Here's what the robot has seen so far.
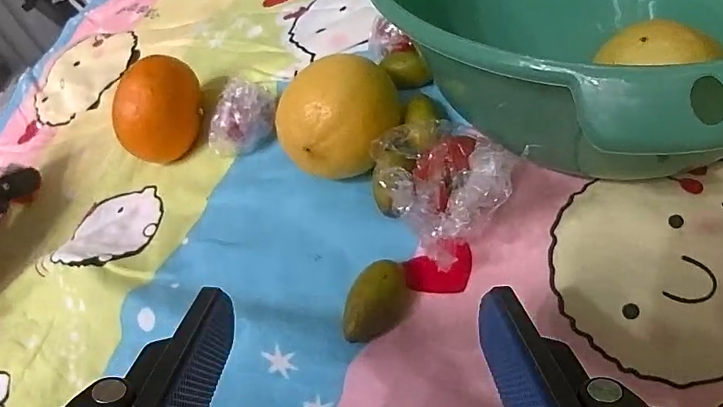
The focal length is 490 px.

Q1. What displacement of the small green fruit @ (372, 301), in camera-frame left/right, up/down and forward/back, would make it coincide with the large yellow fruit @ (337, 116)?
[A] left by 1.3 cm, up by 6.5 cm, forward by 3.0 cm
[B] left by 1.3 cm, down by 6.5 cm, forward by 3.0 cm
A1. A

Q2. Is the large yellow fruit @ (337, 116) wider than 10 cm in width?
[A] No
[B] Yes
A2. A

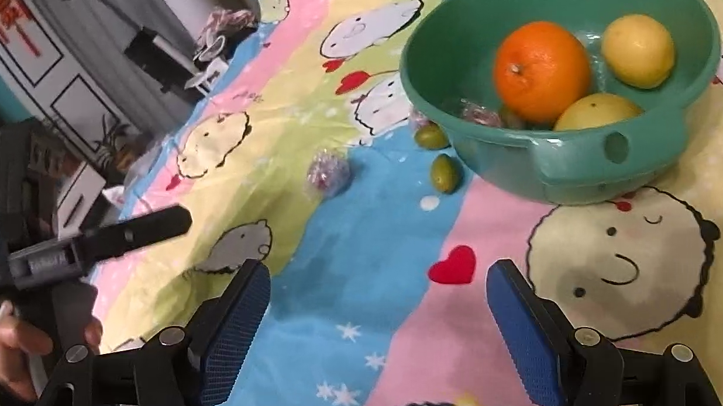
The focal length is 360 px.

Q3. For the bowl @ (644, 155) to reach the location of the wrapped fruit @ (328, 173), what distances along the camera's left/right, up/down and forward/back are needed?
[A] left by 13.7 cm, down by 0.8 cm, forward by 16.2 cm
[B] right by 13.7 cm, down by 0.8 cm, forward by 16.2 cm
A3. A

